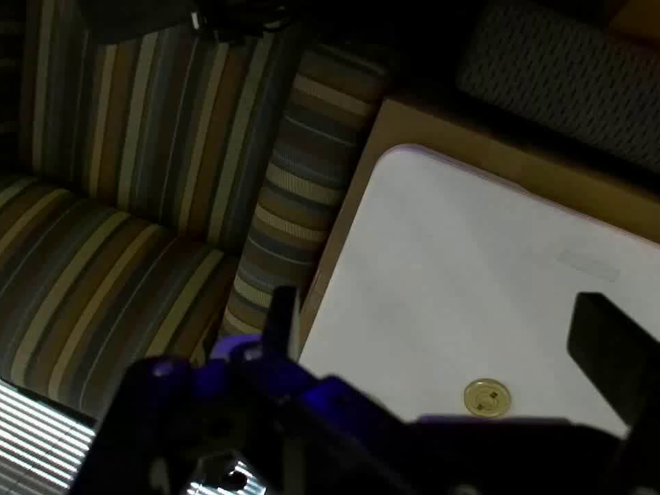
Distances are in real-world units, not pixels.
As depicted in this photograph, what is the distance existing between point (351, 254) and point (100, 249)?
0.513 metres

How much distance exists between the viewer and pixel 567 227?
0.629 meters

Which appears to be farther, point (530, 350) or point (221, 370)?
point (530, 350)

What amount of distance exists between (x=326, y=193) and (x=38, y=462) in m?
0.995

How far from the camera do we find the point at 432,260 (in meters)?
0.684

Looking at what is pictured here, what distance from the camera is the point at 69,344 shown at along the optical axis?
2.847 ft

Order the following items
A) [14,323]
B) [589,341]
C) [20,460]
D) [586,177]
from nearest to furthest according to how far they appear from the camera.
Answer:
1. [589,341]
2. [586,177]
3. [14,323]
4. [20,460]

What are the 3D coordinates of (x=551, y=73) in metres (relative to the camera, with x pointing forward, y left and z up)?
(0.635, -0.281, 0.221)

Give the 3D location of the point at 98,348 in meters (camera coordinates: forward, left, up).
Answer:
(0.864, 0.389, -0.170)

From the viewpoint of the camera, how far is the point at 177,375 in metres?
0.106

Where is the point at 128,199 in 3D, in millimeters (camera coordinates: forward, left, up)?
(1047, 410, 99)

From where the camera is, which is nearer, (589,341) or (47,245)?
(589,341)

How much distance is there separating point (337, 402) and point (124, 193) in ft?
3.445

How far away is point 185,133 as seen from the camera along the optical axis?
3.165 feet

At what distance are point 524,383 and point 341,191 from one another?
389mm

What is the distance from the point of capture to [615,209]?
0.644 metres

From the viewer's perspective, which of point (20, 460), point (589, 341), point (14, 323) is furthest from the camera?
point (20, 460)

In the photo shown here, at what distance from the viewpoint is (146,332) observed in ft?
2.890

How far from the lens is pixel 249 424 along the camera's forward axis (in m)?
0.116

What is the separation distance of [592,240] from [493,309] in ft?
0.509

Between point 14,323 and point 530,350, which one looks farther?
point 14,323

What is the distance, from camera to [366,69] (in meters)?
0.690

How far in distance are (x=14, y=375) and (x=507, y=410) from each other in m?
0.830
